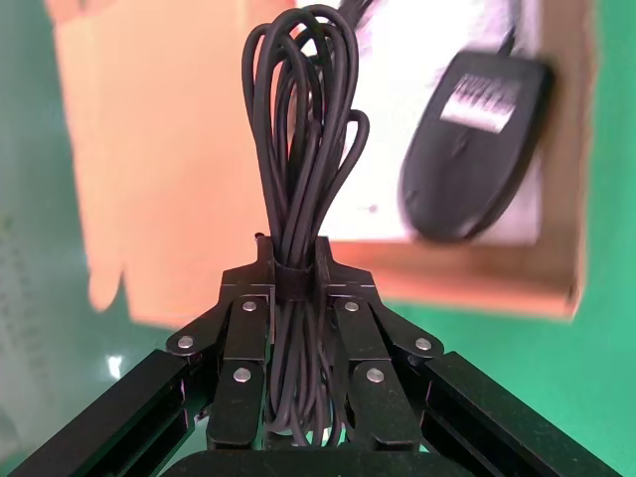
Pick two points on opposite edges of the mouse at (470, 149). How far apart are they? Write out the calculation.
Real span: about 10.5 cm
Edge pixels: (431, 241), (512, 55)
Span in pixels = sqrt((512 - 431)^2 + (241 - 55)^2) = 203 px
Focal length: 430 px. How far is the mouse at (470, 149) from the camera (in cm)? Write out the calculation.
Distance = focal length * real span / span in pixels = 430 * 10.5 / 203 = 22.2 cm
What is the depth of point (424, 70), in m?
0.26
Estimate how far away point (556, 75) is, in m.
0.22
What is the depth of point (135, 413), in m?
0.09
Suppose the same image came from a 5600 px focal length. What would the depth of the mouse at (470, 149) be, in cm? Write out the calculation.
Distance = focal length * real span / span in pixels = 5600 * 10.5 / 203 = 289.7 cm
